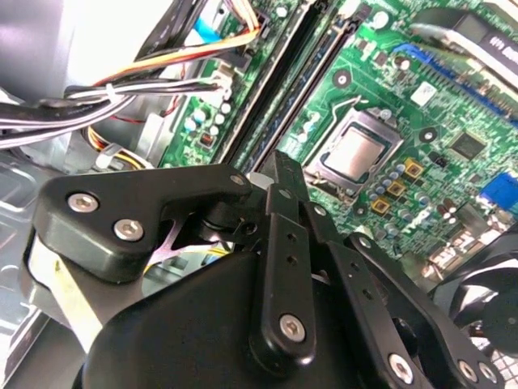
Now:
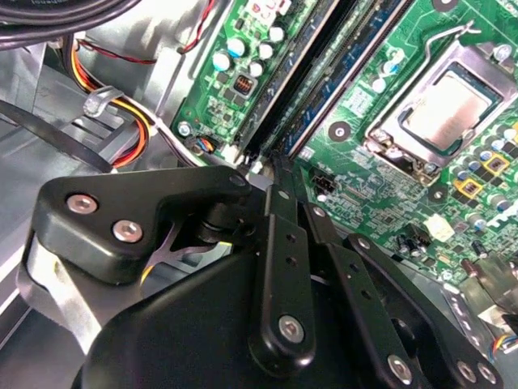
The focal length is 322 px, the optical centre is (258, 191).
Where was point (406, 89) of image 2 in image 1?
[323, 139]
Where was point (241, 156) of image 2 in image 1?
hidden
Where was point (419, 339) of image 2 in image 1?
on the gripper
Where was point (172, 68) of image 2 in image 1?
[157, 127]
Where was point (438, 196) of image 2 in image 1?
[360, 212]
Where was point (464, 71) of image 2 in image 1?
[361, 127]
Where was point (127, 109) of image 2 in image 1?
[125, 160]
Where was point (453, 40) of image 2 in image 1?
[350, 107]
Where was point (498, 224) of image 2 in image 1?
[409, 231]
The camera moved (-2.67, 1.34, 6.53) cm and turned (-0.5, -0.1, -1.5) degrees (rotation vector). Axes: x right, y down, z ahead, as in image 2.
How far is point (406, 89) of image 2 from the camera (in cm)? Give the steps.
Match in image 1: (323, 139)
Lens distortion: small
With the camera's turn undone = (323, 139) rotated by (0.5, 0.1, 1.5) degrees = (325, 138)
Disparity in x = 325 - 406 = -81 px
Pixels from centre = 325 - 258 = 67 px
Depth = (focal length * move right - pixels from centre * move ahead) / disparity = (322 * (-2.67) - 67 * 6.53) / (-81) = (-859.74 - 437.51) / (-81) = -1297.25 / (-81) = 16.0 cm
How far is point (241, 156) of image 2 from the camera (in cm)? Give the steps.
Match in image 1: hidden, so can't triangulate
Estimated depth: about 16.8 cm
